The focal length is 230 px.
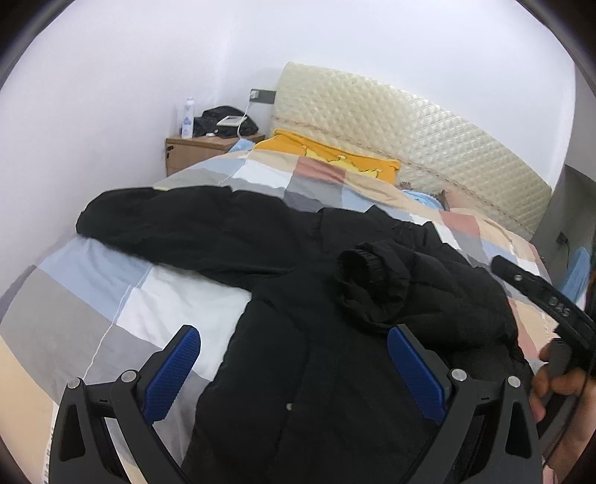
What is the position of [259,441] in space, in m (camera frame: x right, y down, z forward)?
(-0.029, 0.146, 0.141)

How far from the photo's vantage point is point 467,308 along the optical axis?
0.851 ft

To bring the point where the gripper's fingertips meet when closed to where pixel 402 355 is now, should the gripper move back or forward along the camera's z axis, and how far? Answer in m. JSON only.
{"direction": "back", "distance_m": 0.036}

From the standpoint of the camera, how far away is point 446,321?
0.253 m

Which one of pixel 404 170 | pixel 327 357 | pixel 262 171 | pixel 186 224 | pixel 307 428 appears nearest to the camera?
pixel 307 428

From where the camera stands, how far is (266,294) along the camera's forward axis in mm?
298

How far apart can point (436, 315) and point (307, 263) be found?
0.214 metres

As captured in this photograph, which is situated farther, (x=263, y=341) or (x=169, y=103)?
(x=169, y=103)

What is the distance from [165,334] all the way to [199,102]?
1.385 m

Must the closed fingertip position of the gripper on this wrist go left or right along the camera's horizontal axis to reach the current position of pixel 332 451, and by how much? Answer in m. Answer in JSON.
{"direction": "right", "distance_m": 0.034}

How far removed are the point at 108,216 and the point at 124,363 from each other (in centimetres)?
30.7

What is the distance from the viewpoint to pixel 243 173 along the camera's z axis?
0.703 m

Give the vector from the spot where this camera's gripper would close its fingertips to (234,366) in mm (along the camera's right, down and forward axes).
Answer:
(-54, 61, 55)

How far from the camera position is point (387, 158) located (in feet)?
3.283

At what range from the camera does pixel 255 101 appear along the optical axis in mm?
1131

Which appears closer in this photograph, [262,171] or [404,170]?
[262,171]

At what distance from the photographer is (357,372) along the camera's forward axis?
0.230 metres

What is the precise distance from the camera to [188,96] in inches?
37.24

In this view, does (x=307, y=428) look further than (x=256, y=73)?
No

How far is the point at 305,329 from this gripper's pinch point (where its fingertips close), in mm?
147

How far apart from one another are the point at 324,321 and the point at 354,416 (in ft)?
0.420

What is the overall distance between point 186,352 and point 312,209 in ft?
1.811

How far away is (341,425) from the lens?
0.574ft

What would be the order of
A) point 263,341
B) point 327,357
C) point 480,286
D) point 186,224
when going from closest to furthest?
1. point 263,341
2. point 327,357
3. point 480,286
4. point 186,224

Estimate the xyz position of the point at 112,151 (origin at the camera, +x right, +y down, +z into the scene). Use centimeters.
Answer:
(-80.7, -48.5, 68.6)

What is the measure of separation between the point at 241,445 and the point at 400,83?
139.8cm

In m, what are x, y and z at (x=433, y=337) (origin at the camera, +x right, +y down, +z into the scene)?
(0.187, 0.103, 0.257)
